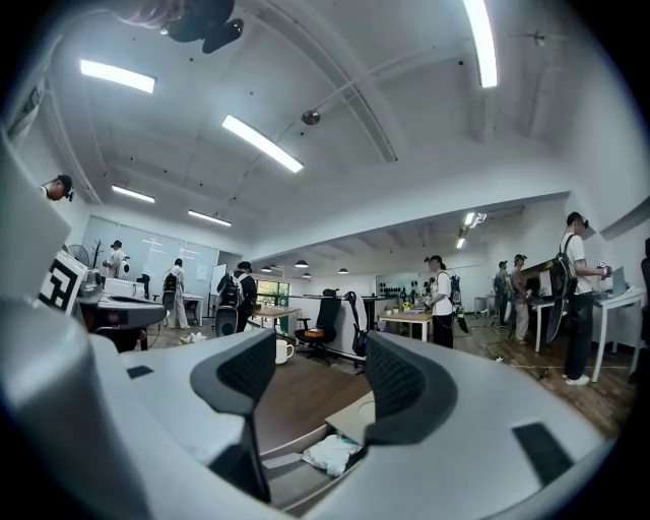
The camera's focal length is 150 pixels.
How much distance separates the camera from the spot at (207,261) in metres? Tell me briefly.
About 4.24 meters.

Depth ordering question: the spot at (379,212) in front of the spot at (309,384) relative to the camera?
No

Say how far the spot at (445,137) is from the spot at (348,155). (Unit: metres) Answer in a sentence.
My estimate is 1.77 meters.

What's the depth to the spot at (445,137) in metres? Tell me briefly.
About 1.76 meters.

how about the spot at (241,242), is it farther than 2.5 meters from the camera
Yes

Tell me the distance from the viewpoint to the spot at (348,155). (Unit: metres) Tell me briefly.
Maybe 2.60 meters.

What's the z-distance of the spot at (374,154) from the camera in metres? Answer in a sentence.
The depth is 2.49 meters.

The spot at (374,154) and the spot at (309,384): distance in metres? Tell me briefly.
Estimated: 3.29 meters.

